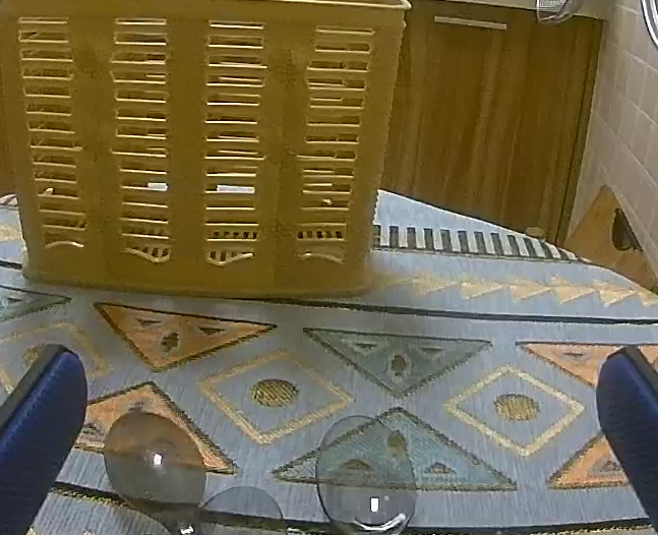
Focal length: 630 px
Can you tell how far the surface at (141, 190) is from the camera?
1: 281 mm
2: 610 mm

1: 281 mm

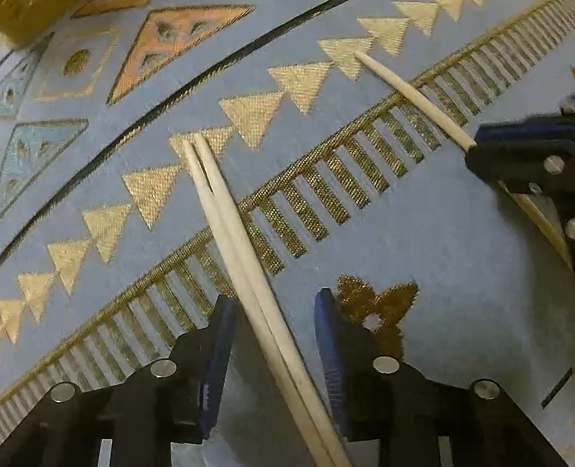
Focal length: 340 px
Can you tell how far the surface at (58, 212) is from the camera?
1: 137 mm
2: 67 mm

1: 137 mm

